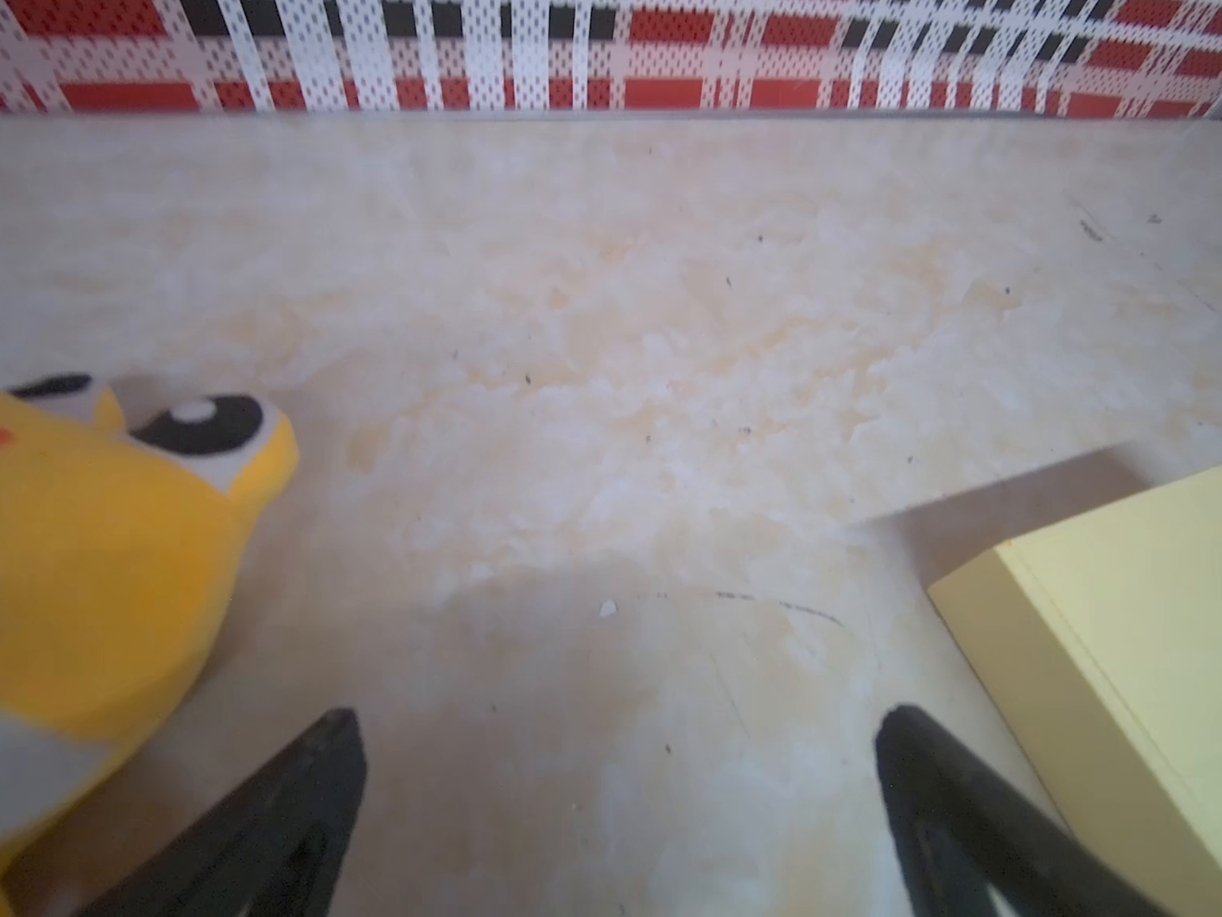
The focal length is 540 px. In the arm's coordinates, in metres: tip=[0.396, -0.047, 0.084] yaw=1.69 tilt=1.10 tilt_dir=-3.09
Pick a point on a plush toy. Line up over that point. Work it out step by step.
Plush toy: pixel (48, 537)
Going straight down, the gripper lands at: (585, 791)
Gap right in the image: about -0.113 m
Gap up in the image: about 0.034 m
Image right, in the arm's axes = (cos(yaw), sin(yaw)) = (cos(1.69), sin(1.69)) = (-0.119, 0.993)
Image up, in the arm's axes = (-sin(yaw), cos(yaw)) = (-0.993, -0.119)
Move = gap right * image right + gap up * image up = -0.113 * (-0.119, 0.993) + 0.034 * (-0.993, -0.119) = (-0.020, -0.116) m
Target = tip + move = (0.396, -0.047) + (-0.020, -0.116) = (0.376, -0.163) m
Distance to move = sqrt((-0.020)^2 + (-0.116)^2) = 0.118 m
Already lined up (within 0.02 m)? 0.118 >= 0.02, so no
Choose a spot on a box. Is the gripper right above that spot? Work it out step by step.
Box: pixel (1164, 630)
Going straight down, the gripper lands at: (585, 791)
Gap right in the image: about 0.178 m
Gap up in the image: about 0.036 m
Image right, in the arm's axes = (cos(yaw), sin(yaw)) = (cos(1.69), sin(1.69)) = (-0.119, 0.993)
Image up, in the arm's axes = (-sin(yaw), cos(yaw)) = (-0.993, -0.119)
Move = gap right * image right + gap up * image up = 0.178 * (-0.119, 0.993) + 0.036 * (-0.993, -0.119) = (-0.057, 0.172) m
Target = tip + move = (0.396, -0.047) + (-0.057, 0.172) = (0.339, 0.125) m
Distance to move = sqrt((-0.057)^2 + 0.172^2) = 0.181 m
Lined up (within 0.02 m)? 0.181 >= 0.02, so no
